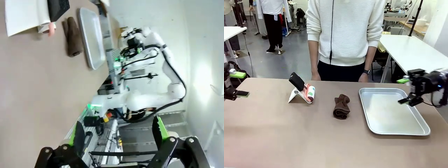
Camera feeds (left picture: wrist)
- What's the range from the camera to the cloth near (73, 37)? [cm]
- Depth: 45.9 cm.
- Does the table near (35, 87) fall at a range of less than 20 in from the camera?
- yep
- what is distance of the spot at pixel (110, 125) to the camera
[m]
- I'd estimate 1.208 m.
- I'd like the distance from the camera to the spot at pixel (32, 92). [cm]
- Approximately 28.7 cm.
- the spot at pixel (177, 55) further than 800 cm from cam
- nope
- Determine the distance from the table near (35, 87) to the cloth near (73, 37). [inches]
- They're about 10.5 in apart.
